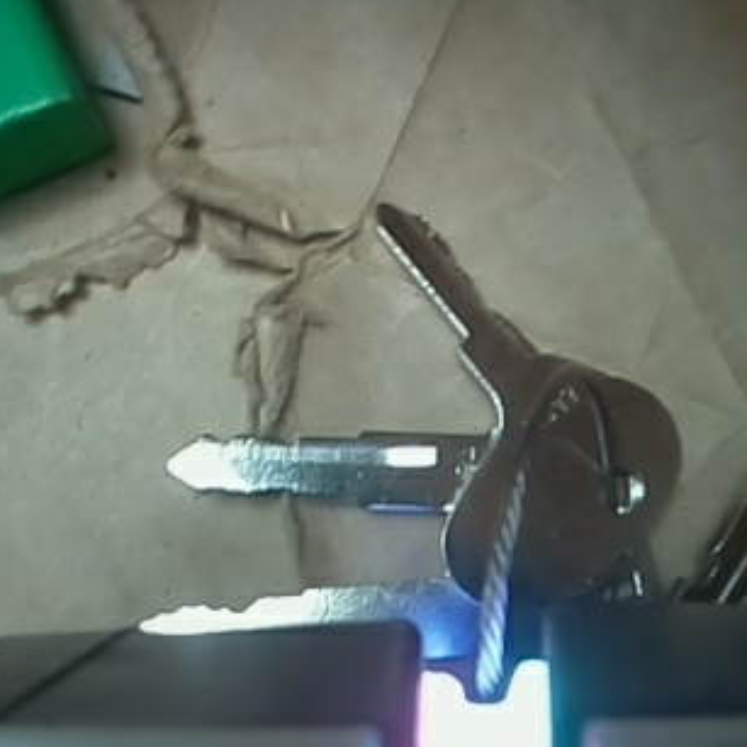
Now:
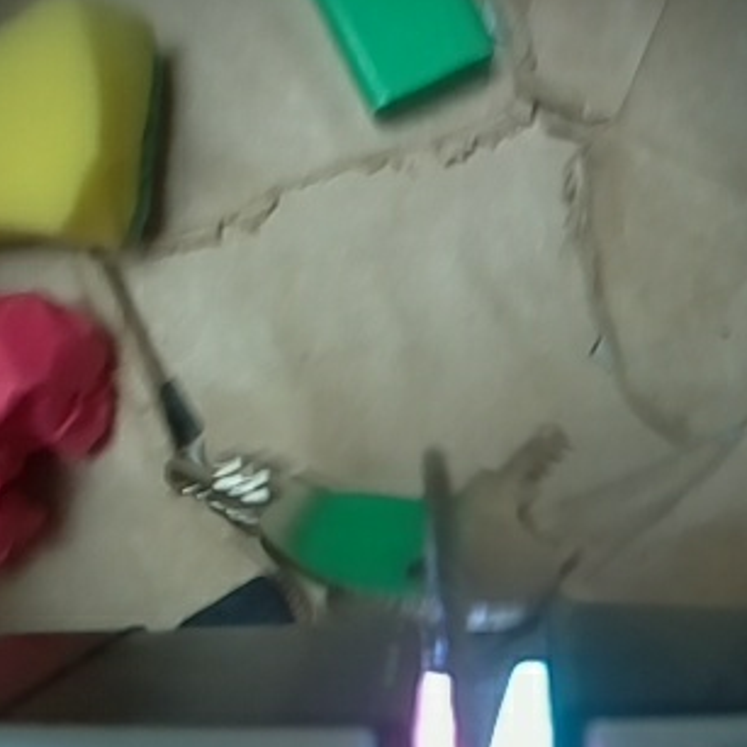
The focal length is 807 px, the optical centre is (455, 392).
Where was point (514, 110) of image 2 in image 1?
[156, 219]
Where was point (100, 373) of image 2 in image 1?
out of view
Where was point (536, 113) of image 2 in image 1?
[197, 223]
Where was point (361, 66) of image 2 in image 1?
out of view
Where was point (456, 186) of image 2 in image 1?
[46, 359]
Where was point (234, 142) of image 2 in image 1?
out of view
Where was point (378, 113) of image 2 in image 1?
out of view
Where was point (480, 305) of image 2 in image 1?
[89, 590]
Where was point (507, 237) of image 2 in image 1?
[145, 455]
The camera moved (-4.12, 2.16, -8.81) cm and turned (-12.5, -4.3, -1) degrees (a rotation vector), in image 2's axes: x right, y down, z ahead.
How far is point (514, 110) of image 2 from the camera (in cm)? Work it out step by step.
Match in image 1: (156, 219)
Lens distortion: small
With the camera's turn undone = (156, 219) rotated by (12.5, 4.3, 1) degrees = (209, 25)
Shift in x = 209 − 514 = -305 px
Pixels from centre = 209 − 455 = -246 px
Depth = (focal length × move right − pixels from centre × move ahead) / shift = (807 × (-4.12) − (-246) × (-8.81)) / (-305) = (-3324.84 − 2167.26) / (-305) = -5492.1 / (-305) = 18.0 cm
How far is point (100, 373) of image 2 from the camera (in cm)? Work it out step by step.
Match in image 1: out of view, so can't triangulate
Depth by eye ≈ 16.3 cm
